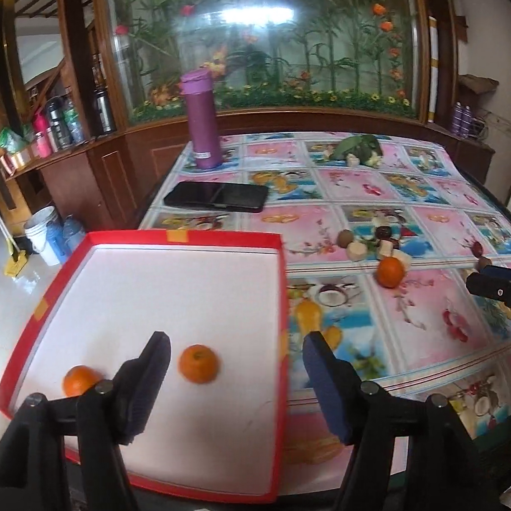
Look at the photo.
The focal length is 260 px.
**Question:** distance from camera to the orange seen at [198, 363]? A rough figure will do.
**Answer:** 0.18 meters

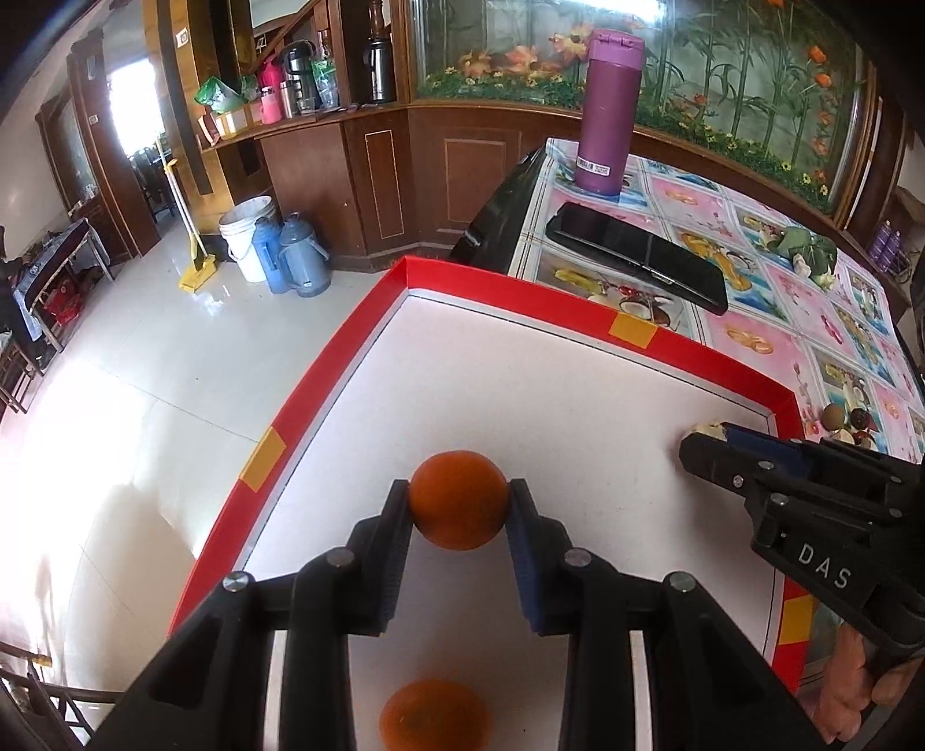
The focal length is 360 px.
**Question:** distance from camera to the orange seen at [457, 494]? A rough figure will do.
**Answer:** 0.10 meters

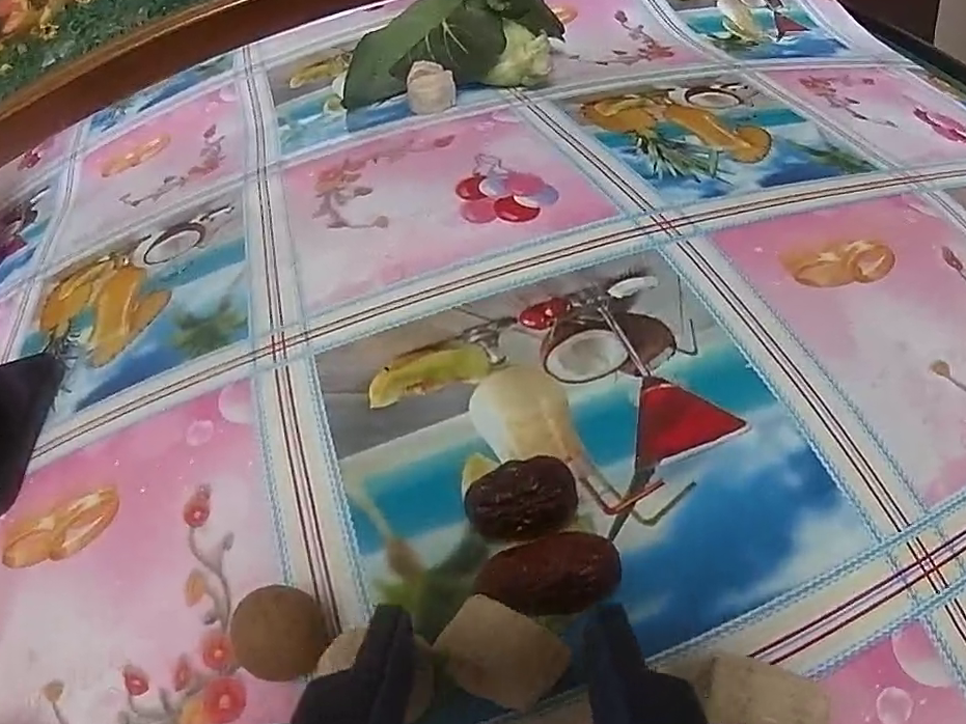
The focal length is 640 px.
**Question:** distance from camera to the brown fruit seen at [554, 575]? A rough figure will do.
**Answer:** 0.14 meters

